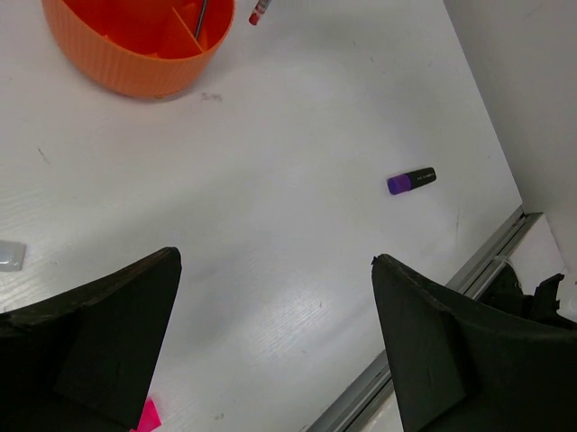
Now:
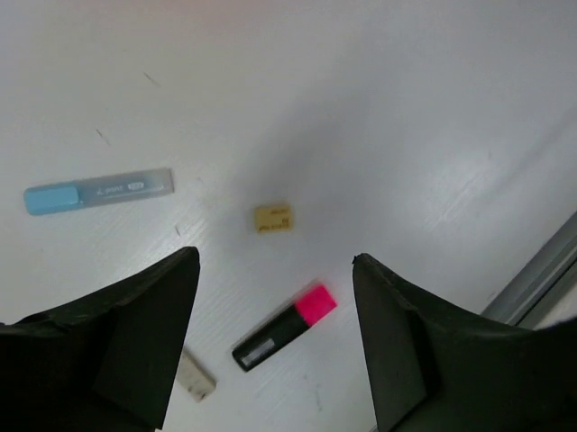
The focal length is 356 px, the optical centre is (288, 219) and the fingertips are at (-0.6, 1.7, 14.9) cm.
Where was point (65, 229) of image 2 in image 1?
out of view
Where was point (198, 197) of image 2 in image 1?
[47, 282]
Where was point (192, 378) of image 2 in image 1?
out of view
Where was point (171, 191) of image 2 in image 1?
[18, 268]
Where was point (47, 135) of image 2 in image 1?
out of view
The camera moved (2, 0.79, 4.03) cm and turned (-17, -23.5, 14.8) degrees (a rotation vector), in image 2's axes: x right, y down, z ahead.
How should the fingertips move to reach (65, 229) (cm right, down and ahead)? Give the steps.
Match in image 1: out of view, so can't triangulate
Estimated depth: about 30.3 cm
Right of the camera: about -19.3 cm
Down from the camera: about 0.8 cm
From the fingertips = (right, down, depth) - fingertips = (-19.3, 0.8, 30.3) - (-0.6, 1.7, 14.9) = (-18.7, -0.9, 15.4) cm
Between the fingers? no
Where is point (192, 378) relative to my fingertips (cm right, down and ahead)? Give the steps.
Match in image 1: out of view, so can't triangulate
Estimated depth: about 31.3 cm
Right of the camera: about -8.5 cm
Down from the camera: about 14.2 cm
From the fingertips = (right, down, depth) - fingertips = (-8.5, 14.2, 31.3) - (-0.6, 1.7, 14.9) = (-7.9, 12.5, 16.4) cm
Between the fingers? no
